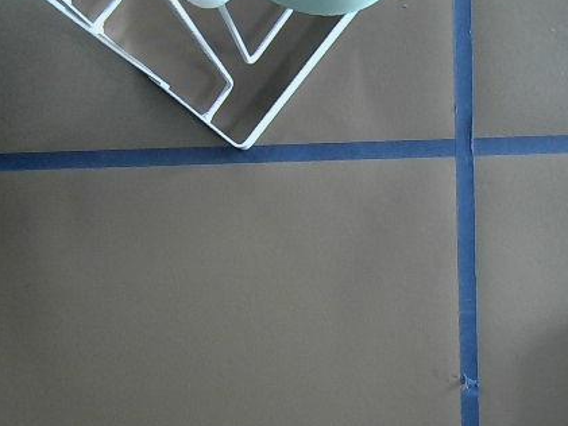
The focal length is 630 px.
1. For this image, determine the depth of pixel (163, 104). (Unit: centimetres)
35.8 centimetres
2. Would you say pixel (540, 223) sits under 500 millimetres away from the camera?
Yes
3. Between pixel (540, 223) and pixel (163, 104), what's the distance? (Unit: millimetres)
218 millimetres
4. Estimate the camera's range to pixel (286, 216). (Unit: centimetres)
35.1 centimetres
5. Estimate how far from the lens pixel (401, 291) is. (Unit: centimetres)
34.4 centimetres
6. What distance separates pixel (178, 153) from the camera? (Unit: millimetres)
357 millimetres
